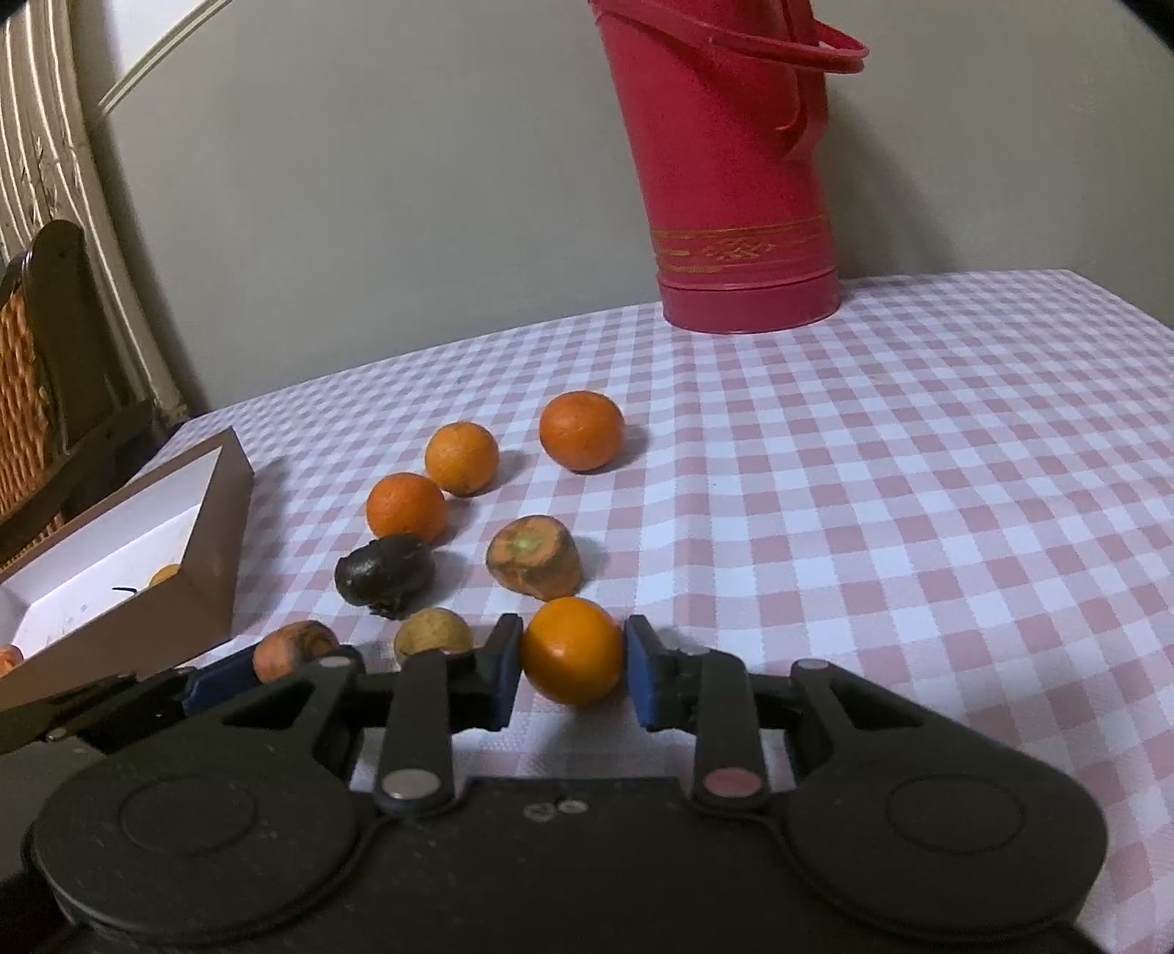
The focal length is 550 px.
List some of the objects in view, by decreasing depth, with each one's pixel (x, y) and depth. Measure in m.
- red metal pitcher: [723, 103], 0.283 m
- dark purple vegetable: [384, 575], 0.203 m
- brown potato: [538, 557], 0.195 m
- brown potato: [428, 629], 0.173 m
- brown potato: [285, 649], 0.169 m

